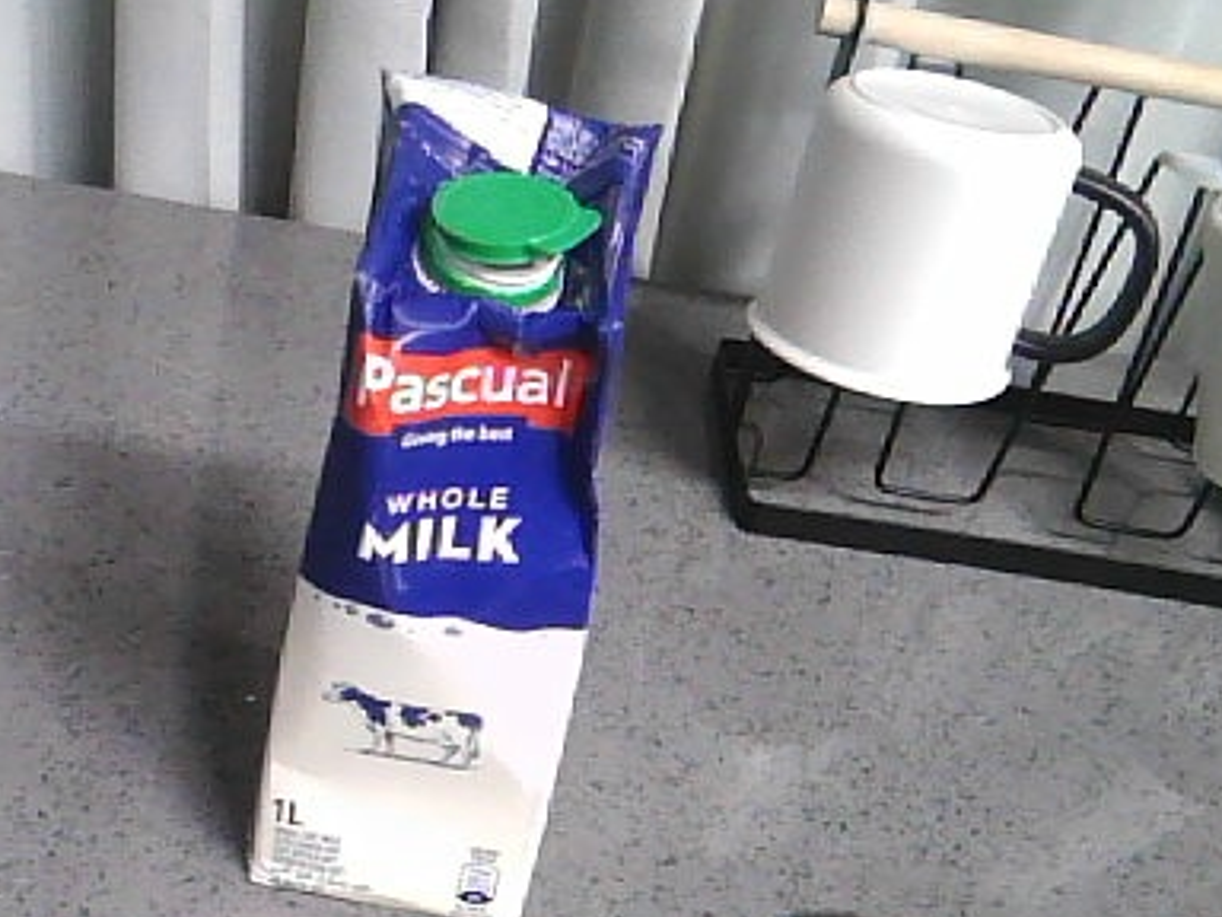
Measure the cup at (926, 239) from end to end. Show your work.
Physical size ≈ 12.4 cm
Endpoints: (793, 194), (1136, 310)
Size in pixels = sqrt((1136 - 793)^2 + (310 - 194)^2) = 362 px
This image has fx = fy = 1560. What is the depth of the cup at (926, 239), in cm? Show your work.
Distance from the camera = focal length * physical size / size in pixels = 1560 * 12.4 / 362 = 53.4 cm
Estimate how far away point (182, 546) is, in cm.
53.0
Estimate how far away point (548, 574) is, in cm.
34.9
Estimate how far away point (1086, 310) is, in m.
0.594
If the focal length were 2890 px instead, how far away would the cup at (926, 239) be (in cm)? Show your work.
Distance from the camera = focal length * physical size / size in pixels = 2890 * 12.4 / 362 = 99.0 cm
